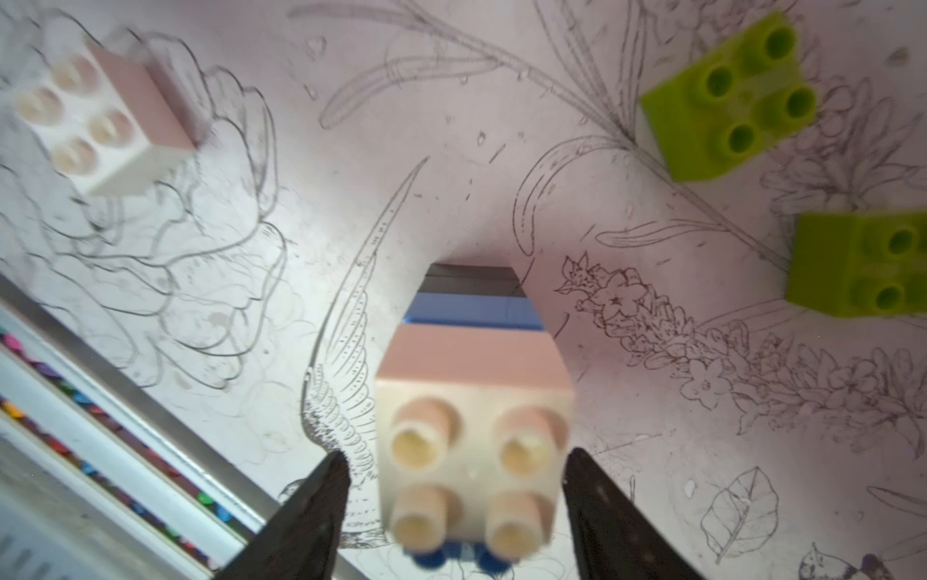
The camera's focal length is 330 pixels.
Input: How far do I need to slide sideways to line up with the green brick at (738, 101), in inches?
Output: right: 3.1 inches
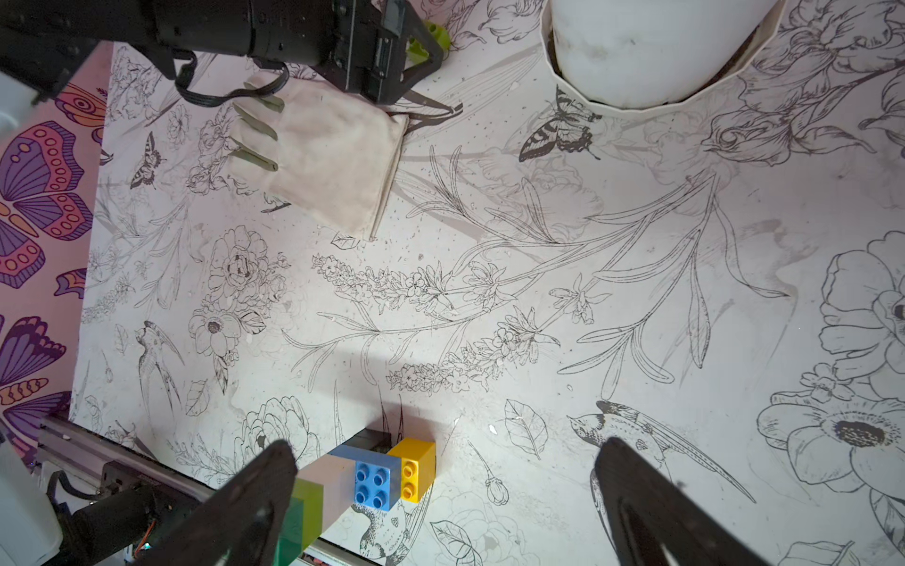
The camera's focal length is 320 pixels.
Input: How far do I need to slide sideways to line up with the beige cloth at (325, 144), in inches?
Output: left: 5.4 inches
